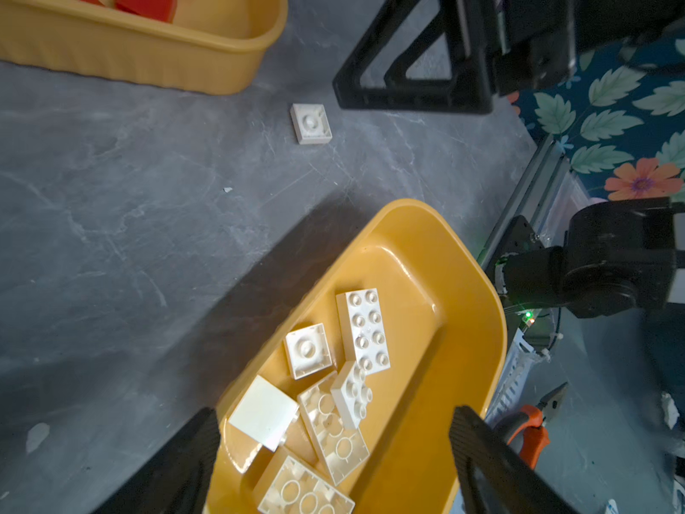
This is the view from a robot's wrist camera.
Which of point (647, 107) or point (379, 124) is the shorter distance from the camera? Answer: point (379, 124)
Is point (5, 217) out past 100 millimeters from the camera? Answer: Yes
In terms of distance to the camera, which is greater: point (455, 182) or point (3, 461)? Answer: point (455, 182)
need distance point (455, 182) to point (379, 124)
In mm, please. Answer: 119
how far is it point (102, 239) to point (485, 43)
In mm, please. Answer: 235
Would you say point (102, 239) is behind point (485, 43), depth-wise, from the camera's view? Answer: Yes
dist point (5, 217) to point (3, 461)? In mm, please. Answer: 123
